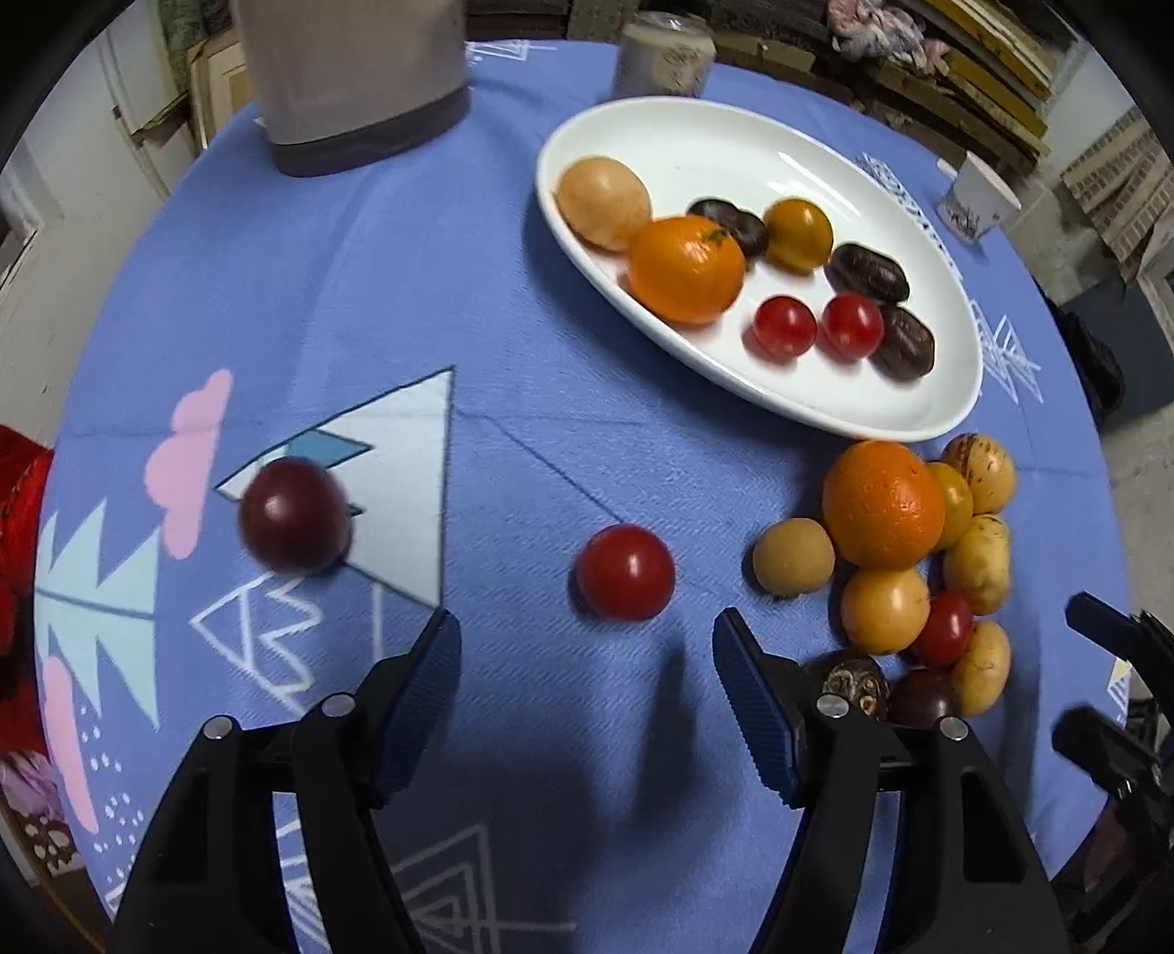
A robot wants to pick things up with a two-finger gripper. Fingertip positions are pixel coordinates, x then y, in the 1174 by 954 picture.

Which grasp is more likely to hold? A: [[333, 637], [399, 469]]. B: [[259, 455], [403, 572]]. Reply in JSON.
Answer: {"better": "B", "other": "slips"}

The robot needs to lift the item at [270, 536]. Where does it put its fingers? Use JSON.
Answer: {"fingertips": [[279, 605], [346, 448]]}

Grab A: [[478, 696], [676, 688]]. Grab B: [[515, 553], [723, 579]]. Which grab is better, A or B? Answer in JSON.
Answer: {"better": "B", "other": "misses"}

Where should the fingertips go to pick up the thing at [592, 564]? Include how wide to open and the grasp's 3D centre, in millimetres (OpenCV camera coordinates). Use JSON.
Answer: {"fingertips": [[580, 509], [665, 646]], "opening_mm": 54, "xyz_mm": [11, 26, 147]}

